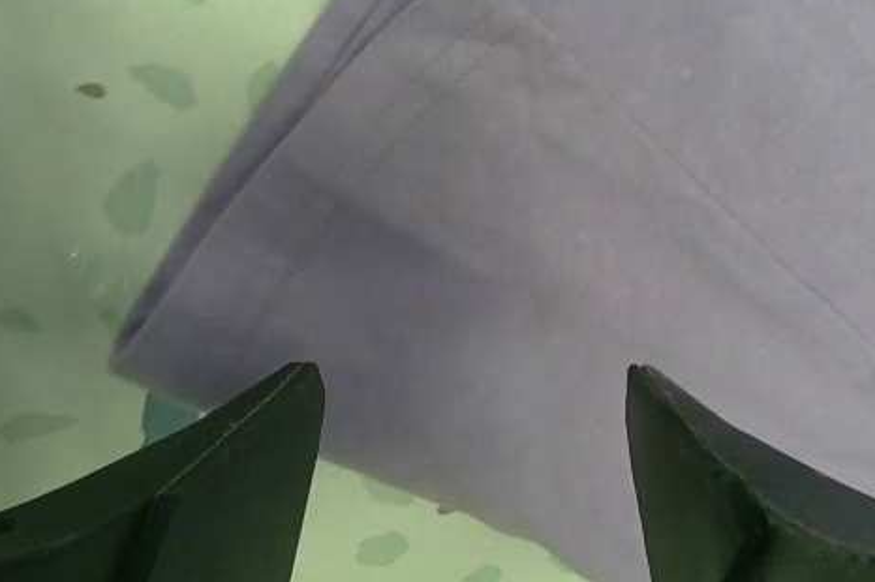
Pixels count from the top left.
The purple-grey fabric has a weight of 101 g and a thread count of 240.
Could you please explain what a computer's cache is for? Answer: A cache keeps frequently used data close at hand so that it can be accessed more quickly.
I need to know whether the doubled hem at column 323, row 153 is less than 1 inch from the hand's fingertips. Answer: no
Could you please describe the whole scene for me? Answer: A piece of plain greyish-purple fabric with stitched edges lies on a pale green surface speckled with darker green and brown patches. Two dark gripper jaws reach in from the bottom left and bottom right corners.
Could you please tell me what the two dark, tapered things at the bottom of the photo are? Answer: They appear to be the fingers of the gripper.
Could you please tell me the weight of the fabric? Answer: It is 101 g.
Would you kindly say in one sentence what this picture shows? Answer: It shows a close view of a folded, greyish-purple cloth on a speckled, light green surface, with two dark gripper fingers in front of it.
